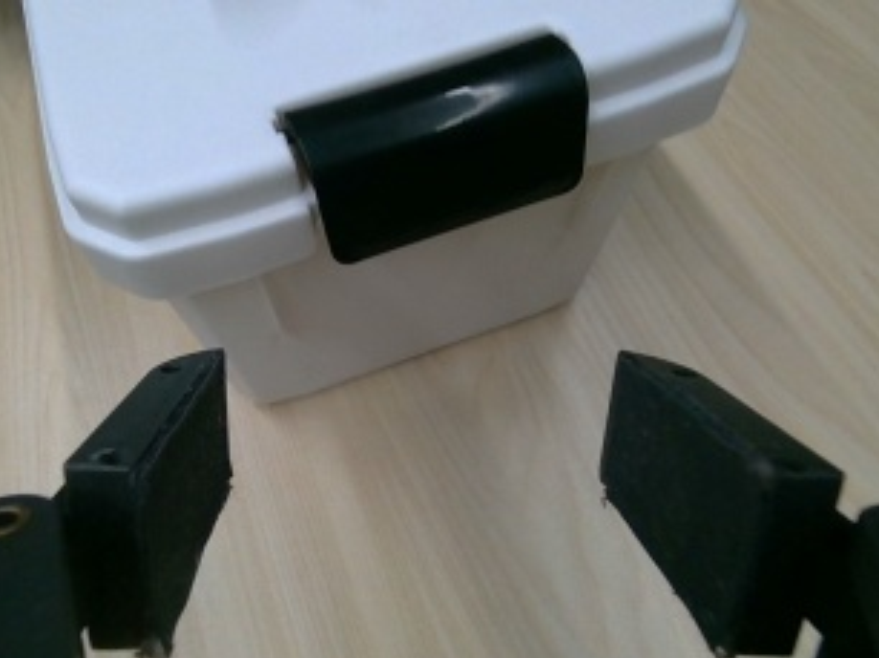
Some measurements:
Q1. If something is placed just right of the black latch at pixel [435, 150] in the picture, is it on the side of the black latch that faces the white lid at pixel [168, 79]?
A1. no

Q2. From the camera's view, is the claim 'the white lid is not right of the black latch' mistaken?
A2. no

